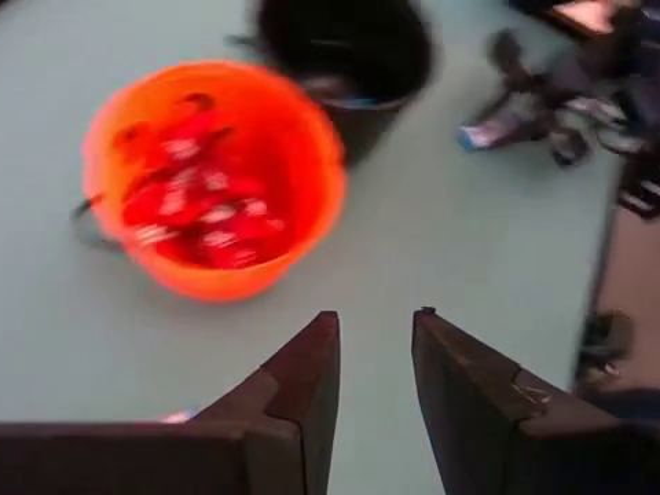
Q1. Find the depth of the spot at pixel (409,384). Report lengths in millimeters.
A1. 432 mm

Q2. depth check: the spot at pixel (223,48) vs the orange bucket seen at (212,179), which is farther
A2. the spot at pixel (223,48)

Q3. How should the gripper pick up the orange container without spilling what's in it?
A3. Grip it by the rim or handle and lift it slowly, keeping it upright.

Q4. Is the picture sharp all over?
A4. No, the gripper jaws are fairly sharp but most of the scene behind them is blurred.

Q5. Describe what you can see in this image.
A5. A gripper's two dark jaws point at a pale surface holding an orange bucket of red items, a black container and some blurry dark objects off to the right.

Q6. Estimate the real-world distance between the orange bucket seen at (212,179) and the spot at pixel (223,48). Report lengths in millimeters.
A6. 222 mm

